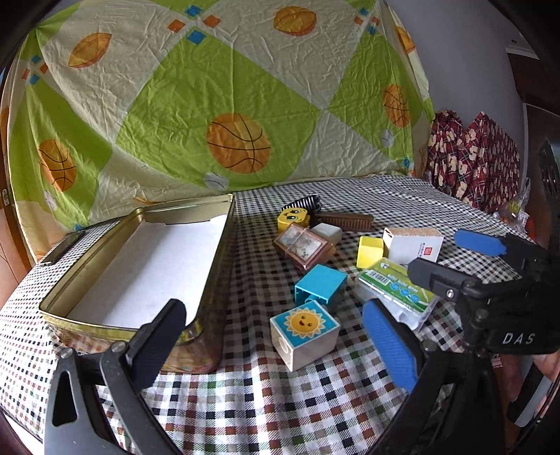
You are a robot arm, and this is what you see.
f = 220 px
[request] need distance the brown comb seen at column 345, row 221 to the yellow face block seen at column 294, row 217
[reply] I'd say 8.1 centimeters.
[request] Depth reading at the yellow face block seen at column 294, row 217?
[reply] I'd estimate 29.8 centimeters.
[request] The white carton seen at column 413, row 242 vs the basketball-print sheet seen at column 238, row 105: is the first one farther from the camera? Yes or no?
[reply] no
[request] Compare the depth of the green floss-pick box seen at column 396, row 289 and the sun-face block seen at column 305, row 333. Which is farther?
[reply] Looks like the green floss-pick box.
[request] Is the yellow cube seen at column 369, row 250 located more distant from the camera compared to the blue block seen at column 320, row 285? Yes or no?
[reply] yes
